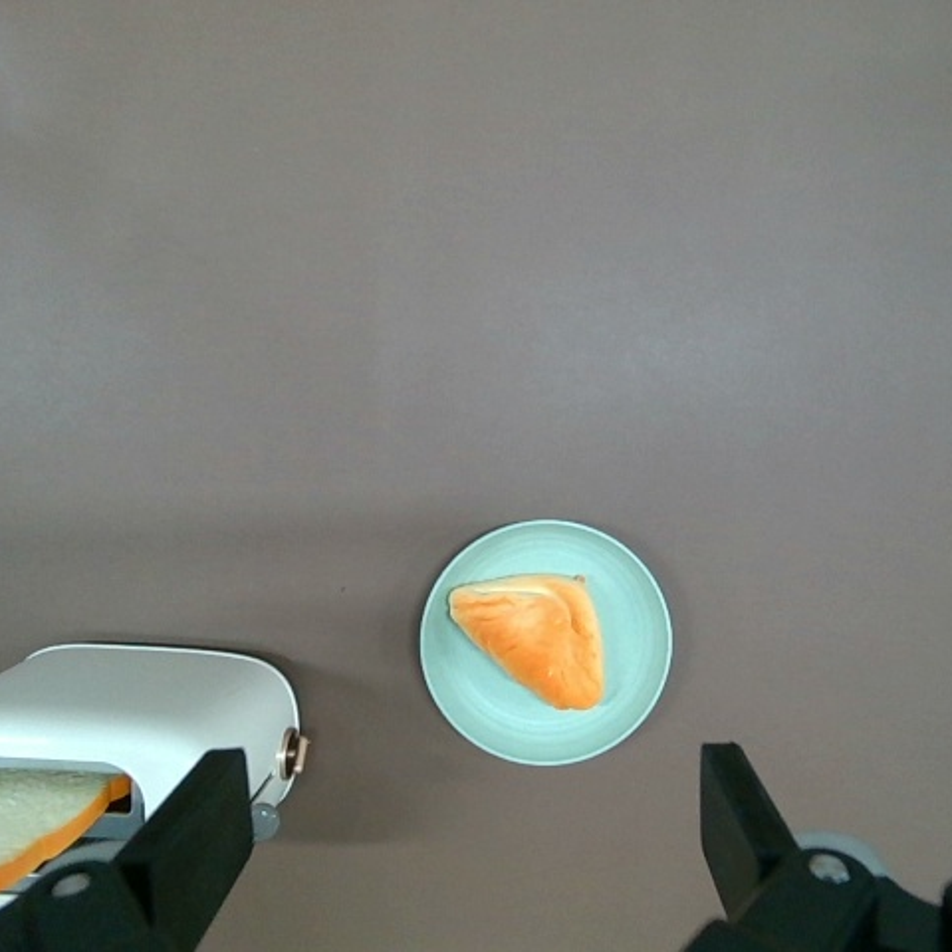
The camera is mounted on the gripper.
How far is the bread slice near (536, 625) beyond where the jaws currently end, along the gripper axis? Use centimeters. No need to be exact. 42
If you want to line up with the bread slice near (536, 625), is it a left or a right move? right
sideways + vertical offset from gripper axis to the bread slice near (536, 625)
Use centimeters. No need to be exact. 1 right; 11 down
